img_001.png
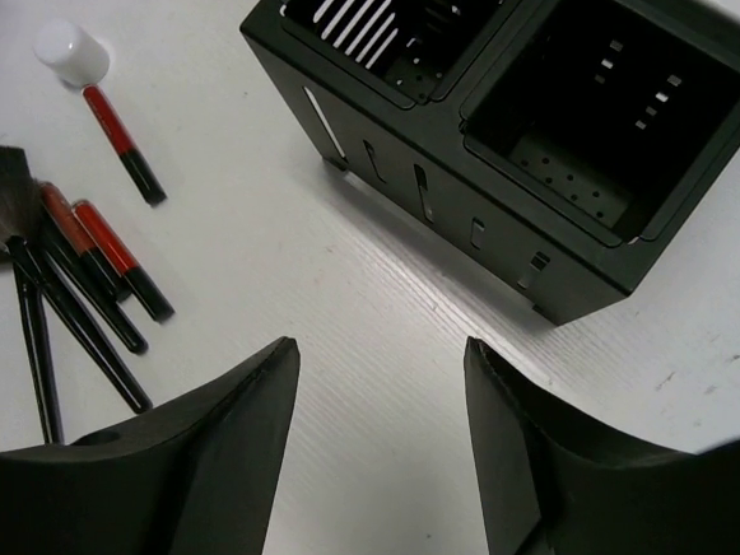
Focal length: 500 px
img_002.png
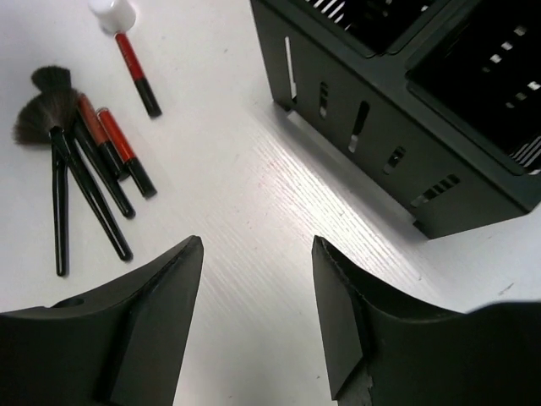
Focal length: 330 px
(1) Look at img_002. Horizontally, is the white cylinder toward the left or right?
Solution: left
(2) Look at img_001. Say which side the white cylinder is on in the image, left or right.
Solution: left
